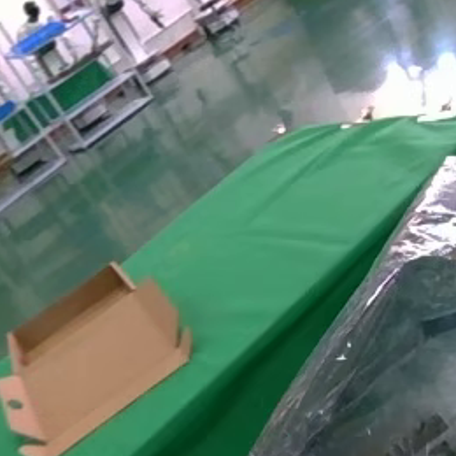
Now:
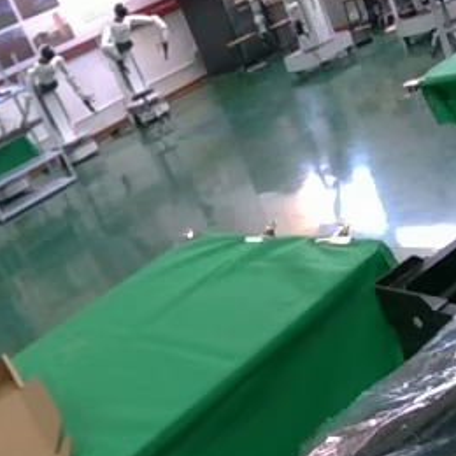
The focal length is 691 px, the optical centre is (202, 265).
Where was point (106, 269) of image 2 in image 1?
[189, 185]
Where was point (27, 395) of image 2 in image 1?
[141, 296]
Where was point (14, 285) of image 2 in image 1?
[102, 210]
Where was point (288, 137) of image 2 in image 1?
[366, 30]
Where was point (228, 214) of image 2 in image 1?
[308, 118]
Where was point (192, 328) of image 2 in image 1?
[297, 219]
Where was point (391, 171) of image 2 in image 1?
out of view
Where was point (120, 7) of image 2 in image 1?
out of view
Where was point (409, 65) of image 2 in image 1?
out of view
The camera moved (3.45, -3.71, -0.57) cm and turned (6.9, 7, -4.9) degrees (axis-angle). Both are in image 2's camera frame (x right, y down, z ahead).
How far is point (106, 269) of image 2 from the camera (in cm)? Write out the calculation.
Same point in image 1: (189, 185)
Lens distortion: small
Without the rotation = (189, 185) rotated by (-6.9, -7, 4.9) degrees = (108, 264)
Parallax in y = 264 − 269 = -5 px, too small to triangulate
Depth ≈ 443.3 cm
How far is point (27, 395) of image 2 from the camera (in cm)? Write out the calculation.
Same point in image 1: (141, 296)
Lens distortion: small
Without the rotation = (141, 296) rotated by (-6.9, -7, 4.9) degrees = (47, 372)
Parallax in y = 372 − 395 = -23 px
Pixels from centre = 372 − 265 = 107 px
Depth = (focal length × move down − pixels from centre × move ahead) / parallax = (691 × (-3.71) − 107 × (-0.57)) / (-23) = (-2563.61 − (-60.99)) / (-23) = -2502.62 / (-23) = 108.8 cm
